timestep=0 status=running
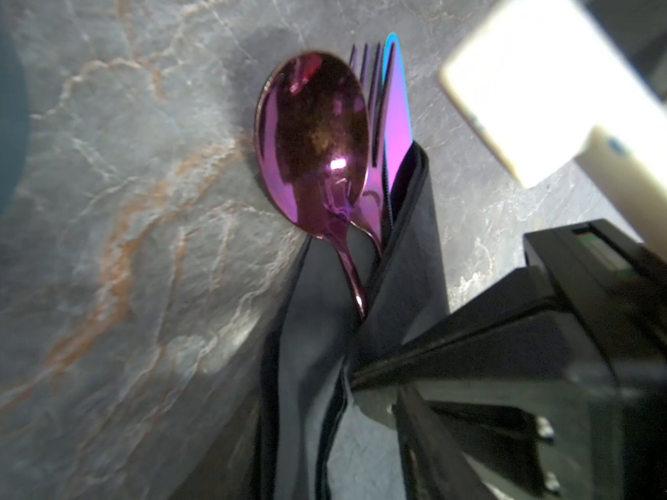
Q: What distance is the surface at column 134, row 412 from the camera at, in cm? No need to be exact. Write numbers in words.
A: Eight centimetres
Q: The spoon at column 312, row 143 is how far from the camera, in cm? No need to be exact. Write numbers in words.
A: Nine centimetres
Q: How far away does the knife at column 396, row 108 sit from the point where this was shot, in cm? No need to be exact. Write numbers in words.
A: Twelve centimetres
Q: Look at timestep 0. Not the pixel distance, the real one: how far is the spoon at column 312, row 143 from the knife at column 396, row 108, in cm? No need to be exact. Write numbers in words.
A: Five centimetres
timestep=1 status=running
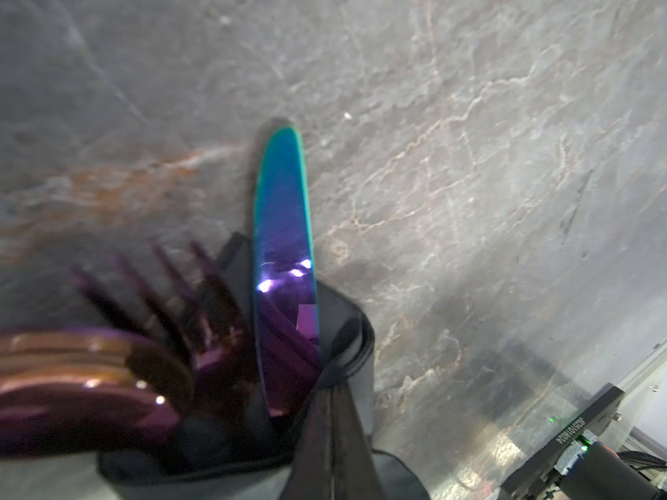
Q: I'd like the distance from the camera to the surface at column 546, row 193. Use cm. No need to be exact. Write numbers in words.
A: Twelve centimetres
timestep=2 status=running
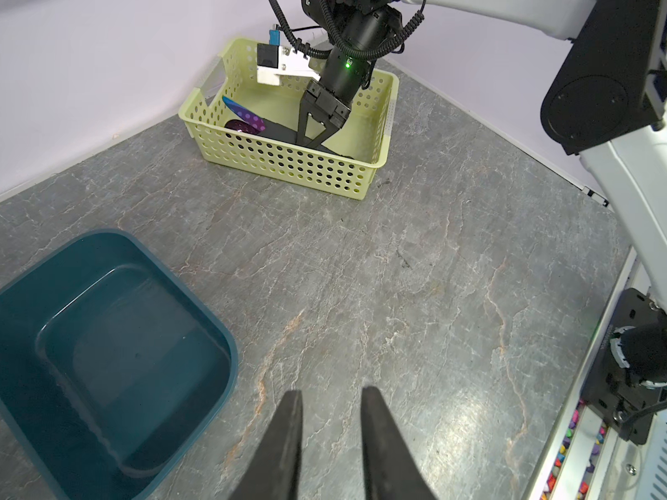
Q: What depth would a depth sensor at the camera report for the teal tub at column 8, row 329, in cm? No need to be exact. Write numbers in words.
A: Twenty-eight centimetres
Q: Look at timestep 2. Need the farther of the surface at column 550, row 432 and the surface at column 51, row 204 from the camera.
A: The surface at column 51, row 204
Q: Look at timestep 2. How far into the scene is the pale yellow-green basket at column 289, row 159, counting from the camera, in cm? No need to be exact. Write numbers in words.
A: Forty-one centimetres
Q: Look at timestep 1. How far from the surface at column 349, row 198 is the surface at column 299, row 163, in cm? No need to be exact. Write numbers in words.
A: Two centimetres
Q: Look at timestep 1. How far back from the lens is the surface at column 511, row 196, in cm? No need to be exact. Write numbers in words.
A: Eleven centimetres
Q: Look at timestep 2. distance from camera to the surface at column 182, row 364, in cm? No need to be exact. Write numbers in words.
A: Thirty-two centimetres
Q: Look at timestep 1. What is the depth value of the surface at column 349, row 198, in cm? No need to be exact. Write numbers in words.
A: Eight centimetres
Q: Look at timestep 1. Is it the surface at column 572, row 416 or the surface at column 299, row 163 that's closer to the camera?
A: The surface at column 299, row 163
